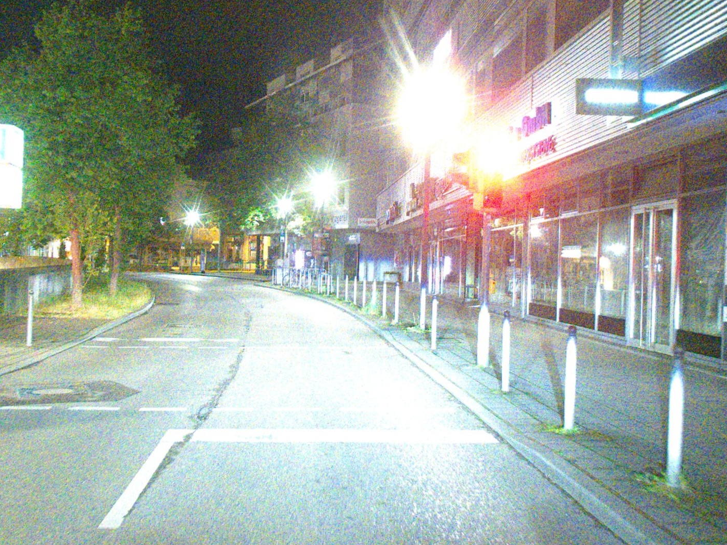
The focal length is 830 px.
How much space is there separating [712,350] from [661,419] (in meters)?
4.98

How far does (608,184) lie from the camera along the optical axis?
17030 mm

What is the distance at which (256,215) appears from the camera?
5411 centimetres

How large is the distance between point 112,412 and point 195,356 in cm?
499

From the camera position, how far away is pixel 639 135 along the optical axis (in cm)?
1232

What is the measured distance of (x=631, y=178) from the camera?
1822 cm

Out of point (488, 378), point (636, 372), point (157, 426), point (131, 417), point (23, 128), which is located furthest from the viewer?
point (23, 128)

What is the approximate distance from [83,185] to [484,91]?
1091 cm

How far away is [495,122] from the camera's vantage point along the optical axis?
2005 cm

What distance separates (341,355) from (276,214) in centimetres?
4000

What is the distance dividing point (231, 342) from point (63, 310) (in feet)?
23.8

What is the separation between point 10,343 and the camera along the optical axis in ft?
46.1

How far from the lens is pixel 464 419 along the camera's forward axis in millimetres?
8334

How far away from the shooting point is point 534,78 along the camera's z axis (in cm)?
1683

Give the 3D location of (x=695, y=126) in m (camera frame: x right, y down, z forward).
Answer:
(4.75, -1.99, 12.11)

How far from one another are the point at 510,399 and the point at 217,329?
1009cm

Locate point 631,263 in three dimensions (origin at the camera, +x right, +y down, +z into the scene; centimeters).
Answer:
(489, -16, 1543)

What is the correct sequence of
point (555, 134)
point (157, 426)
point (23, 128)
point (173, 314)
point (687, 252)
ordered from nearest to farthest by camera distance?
point (157, 426)
point (687, 252)
point (555, 134)
point (23, 128)
point (173, 314)

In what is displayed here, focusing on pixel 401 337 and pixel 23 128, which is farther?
pixel 23 128

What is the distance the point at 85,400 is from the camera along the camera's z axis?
9.00m

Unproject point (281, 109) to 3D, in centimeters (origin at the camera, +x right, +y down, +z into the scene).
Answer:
(-543, -1034, 5520)

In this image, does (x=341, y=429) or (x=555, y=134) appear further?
(x=555, y=134)

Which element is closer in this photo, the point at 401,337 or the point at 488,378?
the point at 488,378
